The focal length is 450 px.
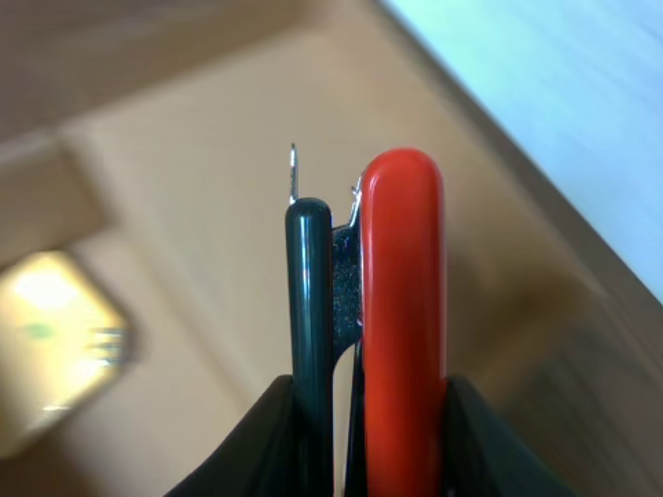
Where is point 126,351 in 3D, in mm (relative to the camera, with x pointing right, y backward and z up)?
(-118, -268, -60)

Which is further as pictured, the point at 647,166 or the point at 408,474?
the point at 647,166

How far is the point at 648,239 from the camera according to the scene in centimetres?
35.3

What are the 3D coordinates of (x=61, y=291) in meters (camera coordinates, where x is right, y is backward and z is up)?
(-0.151, -0.261, -0.024)

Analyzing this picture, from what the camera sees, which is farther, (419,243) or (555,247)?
(555,247)

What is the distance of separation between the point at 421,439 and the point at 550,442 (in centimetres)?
29.2

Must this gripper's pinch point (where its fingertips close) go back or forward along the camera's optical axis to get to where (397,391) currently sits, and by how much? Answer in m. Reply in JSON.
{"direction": "back", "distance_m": 0.021}

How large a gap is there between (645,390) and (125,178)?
40.0 centimetres

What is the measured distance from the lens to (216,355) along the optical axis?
26.7 cm

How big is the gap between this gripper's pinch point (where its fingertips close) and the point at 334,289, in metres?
0.031

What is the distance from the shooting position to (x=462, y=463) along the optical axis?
0.072m

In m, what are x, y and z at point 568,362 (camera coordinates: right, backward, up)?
(0.183, -0.333, -0.088)

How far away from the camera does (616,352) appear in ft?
1.134

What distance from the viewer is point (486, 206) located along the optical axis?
363mm

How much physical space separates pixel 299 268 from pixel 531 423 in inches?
11.88

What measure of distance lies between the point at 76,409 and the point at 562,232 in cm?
37.4

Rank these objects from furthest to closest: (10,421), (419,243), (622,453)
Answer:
1. (622,453)
2. (10,421)
3. (419,243)

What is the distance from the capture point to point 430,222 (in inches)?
2.87

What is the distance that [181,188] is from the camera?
0.234 metres

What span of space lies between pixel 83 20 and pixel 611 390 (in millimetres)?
483

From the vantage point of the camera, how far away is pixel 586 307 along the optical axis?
0.353 m

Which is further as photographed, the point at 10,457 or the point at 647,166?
the point at 647,166

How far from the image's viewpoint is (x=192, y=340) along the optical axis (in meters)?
0.277

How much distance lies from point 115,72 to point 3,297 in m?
0.170

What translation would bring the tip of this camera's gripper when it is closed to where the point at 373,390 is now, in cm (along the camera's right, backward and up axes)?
(0.0, 1.9, 1.0)

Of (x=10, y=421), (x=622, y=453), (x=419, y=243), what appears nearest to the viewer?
(x=419, y=243)

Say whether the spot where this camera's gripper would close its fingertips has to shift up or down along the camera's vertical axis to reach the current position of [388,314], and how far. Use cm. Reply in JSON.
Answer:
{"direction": "up", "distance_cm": 2.4}
